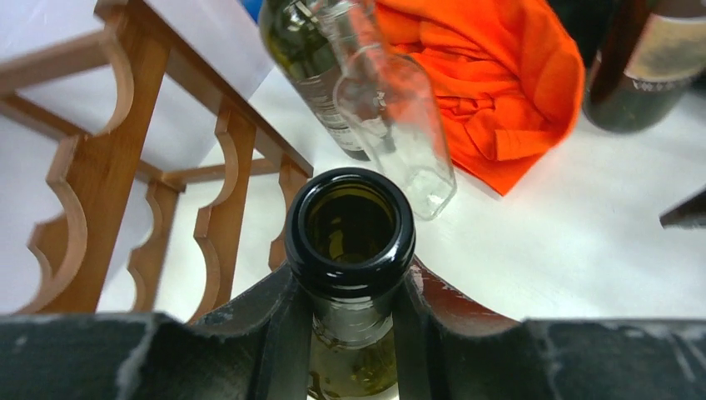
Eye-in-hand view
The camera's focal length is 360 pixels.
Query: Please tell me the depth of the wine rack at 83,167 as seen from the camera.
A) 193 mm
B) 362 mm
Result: A
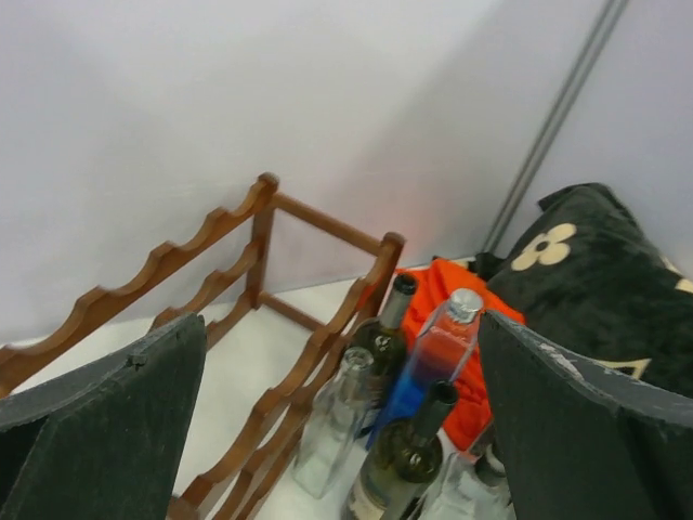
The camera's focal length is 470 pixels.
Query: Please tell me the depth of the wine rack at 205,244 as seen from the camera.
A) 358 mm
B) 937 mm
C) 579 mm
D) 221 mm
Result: C
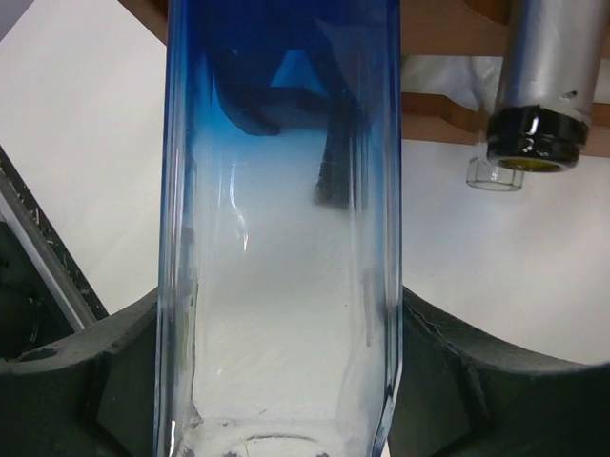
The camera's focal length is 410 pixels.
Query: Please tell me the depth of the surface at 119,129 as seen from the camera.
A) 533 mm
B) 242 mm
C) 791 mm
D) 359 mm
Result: D
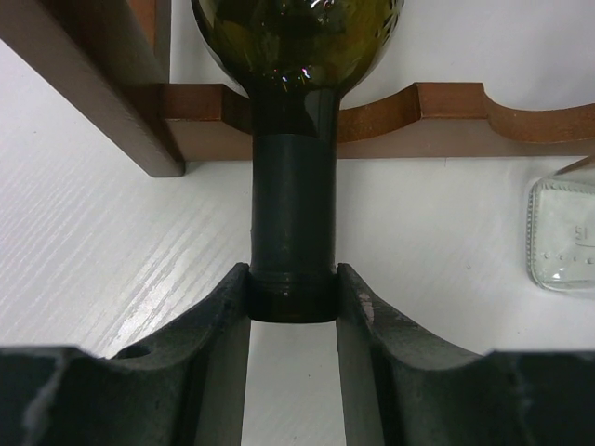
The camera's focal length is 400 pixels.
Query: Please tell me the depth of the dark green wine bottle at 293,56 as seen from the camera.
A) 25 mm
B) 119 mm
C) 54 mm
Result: B
